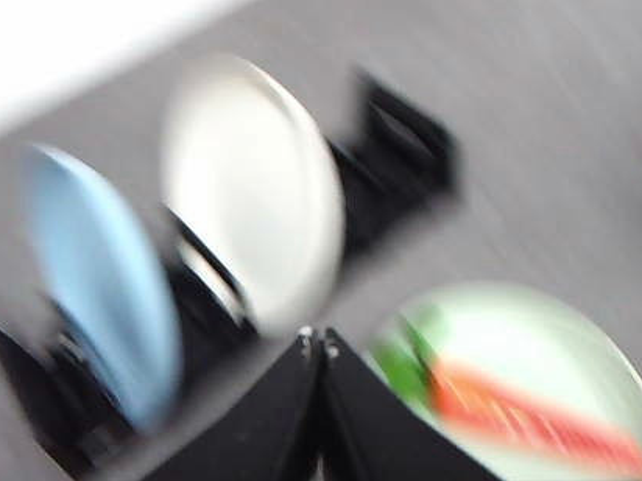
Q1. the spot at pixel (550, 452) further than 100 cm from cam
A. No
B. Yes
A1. A

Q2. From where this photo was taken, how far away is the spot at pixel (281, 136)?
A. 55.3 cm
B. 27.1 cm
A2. A

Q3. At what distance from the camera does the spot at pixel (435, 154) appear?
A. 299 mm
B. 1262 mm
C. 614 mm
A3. C

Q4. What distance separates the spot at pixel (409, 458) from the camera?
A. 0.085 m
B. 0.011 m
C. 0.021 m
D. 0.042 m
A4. A

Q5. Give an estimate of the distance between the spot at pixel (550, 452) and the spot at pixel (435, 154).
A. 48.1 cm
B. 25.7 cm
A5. B

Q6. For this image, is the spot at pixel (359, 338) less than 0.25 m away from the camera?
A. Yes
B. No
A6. B

